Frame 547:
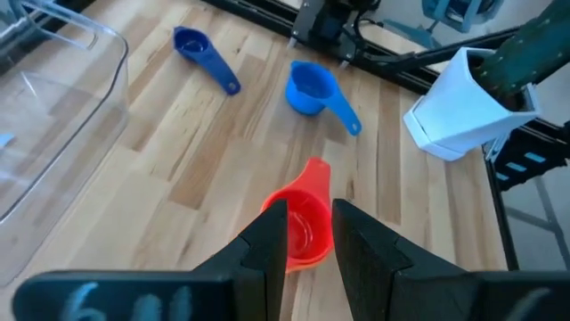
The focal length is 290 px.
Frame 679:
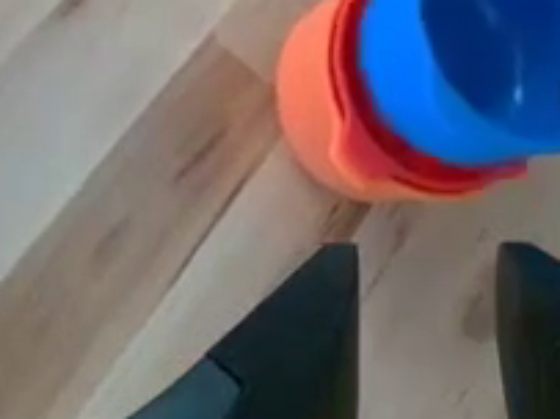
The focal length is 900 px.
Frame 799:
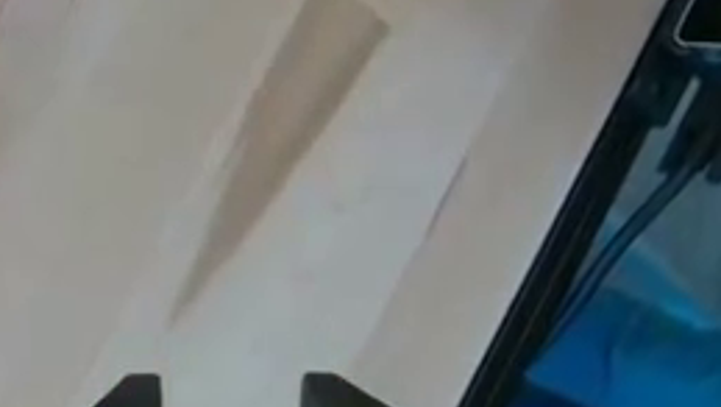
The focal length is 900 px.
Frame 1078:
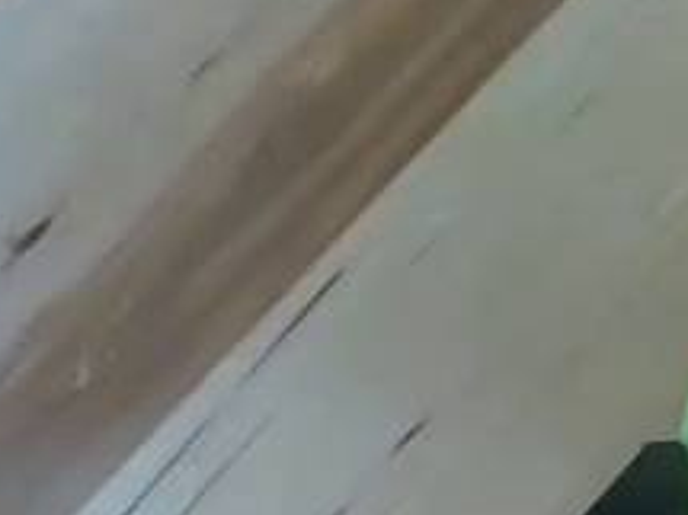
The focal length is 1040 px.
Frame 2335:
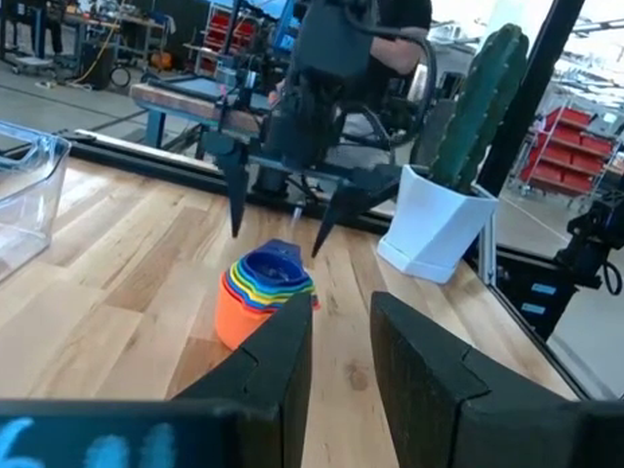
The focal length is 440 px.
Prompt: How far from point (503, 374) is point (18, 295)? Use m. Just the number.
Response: 0.410

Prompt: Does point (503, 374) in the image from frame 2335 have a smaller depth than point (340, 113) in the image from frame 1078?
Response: Yes.

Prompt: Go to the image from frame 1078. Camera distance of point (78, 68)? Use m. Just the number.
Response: 0.128

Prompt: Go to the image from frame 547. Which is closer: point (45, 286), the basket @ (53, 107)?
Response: point (45, 286)

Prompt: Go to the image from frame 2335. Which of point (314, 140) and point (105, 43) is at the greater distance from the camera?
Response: point (105, 43)

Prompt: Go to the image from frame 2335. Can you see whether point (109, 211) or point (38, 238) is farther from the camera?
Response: point (109, 211)

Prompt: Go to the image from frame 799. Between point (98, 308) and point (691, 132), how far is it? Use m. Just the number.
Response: 0.222

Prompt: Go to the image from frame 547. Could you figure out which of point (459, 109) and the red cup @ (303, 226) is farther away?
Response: point (459, 109)

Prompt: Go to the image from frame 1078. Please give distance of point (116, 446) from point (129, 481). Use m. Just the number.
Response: 0.005

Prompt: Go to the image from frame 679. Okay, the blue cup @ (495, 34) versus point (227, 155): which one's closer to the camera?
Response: blue cup @ (495, 34)

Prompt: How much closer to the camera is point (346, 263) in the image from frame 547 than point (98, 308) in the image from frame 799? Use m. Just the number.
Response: 0.172

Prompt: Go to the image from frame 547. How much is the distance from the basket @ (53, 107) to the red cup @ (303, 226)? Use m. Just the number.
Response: 0.330

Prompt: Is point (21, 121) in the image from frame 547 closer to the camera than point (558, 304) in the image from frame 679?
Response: No.

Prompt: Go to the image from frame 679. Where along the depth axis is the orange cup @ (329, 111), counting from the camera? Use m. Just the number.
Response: 0.278

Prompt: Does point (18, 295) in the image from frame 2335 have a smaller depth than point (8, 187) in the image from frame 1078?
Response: No.

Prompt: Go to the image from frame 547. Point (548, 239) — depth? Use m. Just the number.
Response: 1.758

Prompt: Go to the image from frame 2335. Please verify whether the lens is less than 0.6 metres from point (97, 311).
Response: Yes.

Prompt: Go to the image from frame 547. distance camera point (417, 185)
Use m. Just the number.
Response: 0.457

